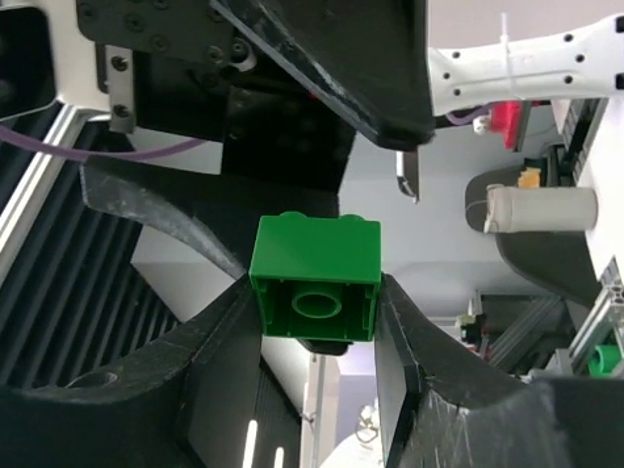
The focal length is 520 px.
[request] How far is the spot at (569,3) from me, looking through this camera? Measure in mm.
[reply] 681 mm
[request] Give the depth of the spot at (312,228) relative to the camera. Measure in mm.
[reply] 130 mm
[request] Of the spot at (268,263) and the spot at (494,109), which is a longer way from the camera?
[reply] The spot at (494,109)
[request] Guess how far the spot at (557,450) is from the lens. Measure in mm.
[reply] 31 mm
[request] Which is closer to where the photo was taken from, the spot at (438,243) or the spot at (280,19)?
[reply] The spot at (280,19)
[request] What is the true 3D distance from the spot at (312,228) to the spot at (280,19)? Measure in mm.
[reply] 49 mm
